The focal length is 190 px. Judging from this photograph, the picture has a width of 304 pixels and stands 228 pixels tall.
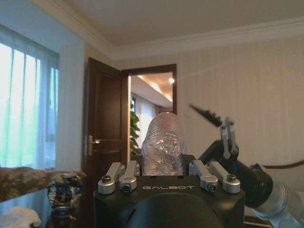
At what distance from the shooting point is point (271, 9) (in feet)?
6.624

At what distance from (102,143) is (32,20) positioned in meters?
1.588

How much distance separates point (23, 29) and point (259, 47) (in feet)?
9.189

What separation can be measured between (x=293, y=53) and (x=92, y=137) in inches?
102.07

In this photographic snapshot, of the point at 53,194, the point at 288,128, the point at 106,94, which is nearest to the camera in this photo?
the point at 53,194

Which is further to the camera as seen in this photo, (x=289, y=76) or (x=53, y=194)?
(x=289, y=76)

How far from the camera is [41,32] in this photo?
2.200m

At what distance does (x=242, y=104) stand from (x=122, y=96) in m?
1.688

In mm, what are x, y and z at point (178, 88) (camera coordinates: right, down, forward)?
(369, -371, 2573)

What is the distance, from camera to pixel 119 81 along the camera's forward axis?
2846 mm

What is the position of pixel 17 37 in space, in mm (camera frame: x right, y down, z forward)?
(-1840, -1059, 2533)

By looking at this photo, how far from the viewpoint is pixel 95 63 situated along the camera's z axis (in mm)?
2439

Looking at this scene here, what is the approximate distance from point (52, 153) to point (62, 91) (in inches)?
42.71

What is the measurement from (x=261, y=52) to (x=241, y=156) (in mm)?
1297

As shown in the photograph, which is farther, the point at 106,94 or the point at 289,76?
the point at 106,94

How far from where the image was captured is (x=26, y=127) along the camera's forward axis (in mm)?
2612

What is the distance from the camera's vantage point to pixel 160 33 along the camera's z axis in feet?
8.314

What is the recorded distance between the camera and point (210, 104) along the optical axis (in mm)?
2411

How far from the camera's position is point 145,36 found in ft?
8.482

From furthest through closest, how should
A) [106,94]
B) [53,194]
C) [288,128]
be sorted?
[106,94]
[288,128]
[53,194]

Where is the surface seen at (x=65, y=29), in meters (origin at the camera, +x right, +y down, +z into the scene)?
(-0.978, -0.980, 2.112)

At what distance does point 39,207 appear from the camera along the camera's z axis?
0.567 metres
